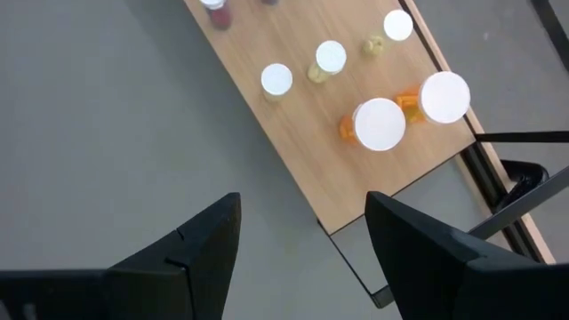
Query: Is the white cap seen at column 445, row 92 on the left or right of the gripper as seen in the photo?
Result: right
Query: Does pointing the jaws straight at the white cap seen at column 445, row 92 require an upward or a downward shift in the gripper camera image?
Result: up
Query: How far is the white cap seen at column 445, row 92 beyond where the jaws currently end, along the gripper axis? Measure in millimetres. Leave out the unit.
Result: 156
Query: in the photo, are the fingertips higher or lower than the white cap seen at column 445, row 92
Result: lower
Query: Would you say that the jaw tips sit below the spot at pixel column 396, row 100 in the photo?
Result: yes
